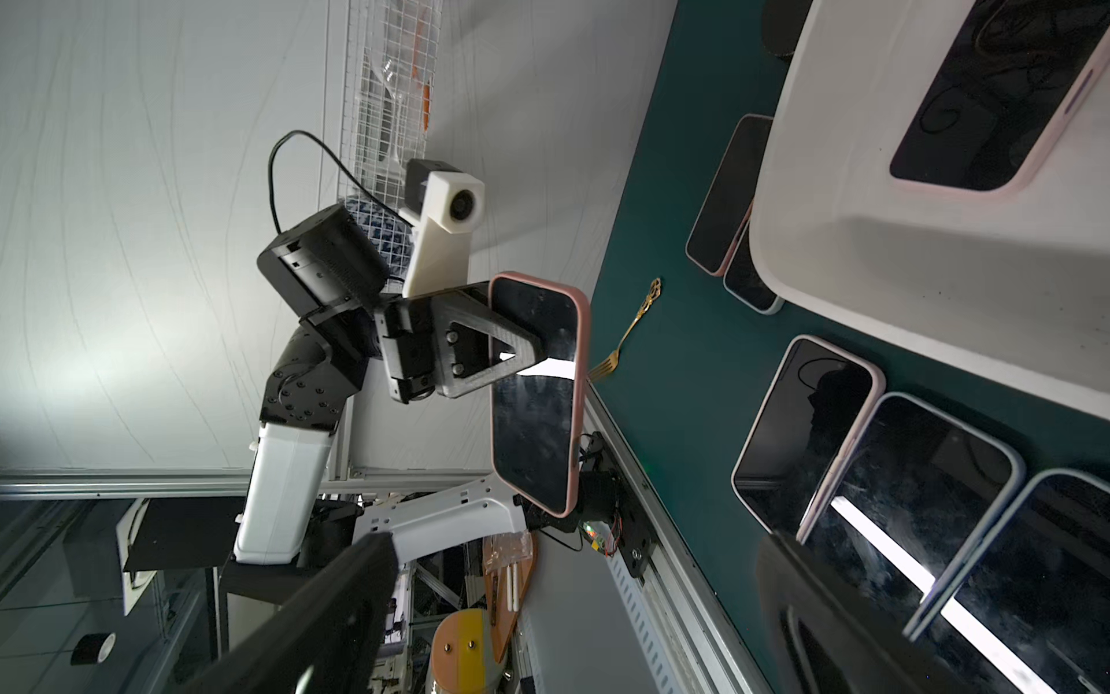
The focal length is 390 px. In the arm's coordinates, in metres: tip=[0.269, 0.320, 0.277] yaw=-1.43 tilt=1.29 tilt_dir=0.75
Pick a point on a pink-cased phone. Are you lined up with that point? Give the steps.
Pink-cased phone: pixel (534, 396)
Where the gripper would land if lowered straight down: (1026, 552)
Gap right in the image ≈ -0.114 m
Gap up in the image ≈ 0.077 m
Image right, in the arm's axes = (cos(yaw), sin(yaw)) = (cos(-1.43), sin(-1.43)) = (0.140, -0.990)
Image up, in the arm's axes = (-sin(yaw), cos(yaw)) = (0.990, 0.140)
Move = gap right × image right + gap up × image up = -0.114 × (0.140, -0.990) + 0.077 × (0.990, 0.140) = (0.060, 0.124) m
New position = tip + move = (0.269, 0.320) + (0.060, 0.124) = (0.329, 0.444) m
Distance to move = √(0.060² + 0.124²) = 0.138 m
Lined up (within 0.02 m)? 0.138 ≥ 0.02, so no
